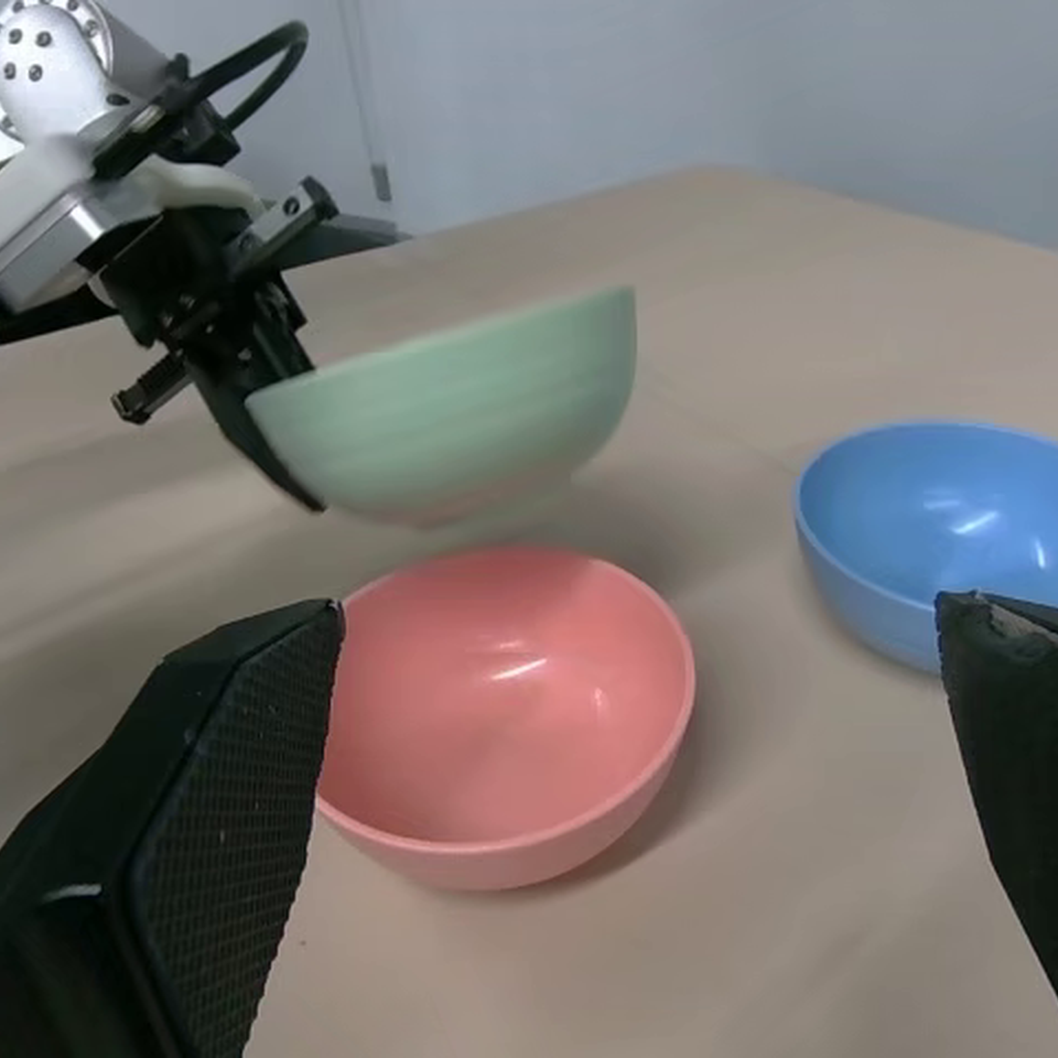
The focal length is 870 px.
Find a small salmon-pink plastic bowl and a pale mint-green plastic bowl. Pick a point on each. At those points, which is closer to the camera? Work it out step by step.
Small salmon-pink plastic bowl: pixel (514, 699), depth ≈ 31.4 cm
Pale mint-green plastic bowl: pixel (450, 424), depth ≈ 25.6 cm
Depths: 25.6 < 31.4
Answer: pale mint-green plastic bowl
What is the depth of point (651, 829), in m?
0.274
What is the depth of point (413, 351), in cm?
24.2
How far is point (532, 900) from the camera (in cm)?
26.0
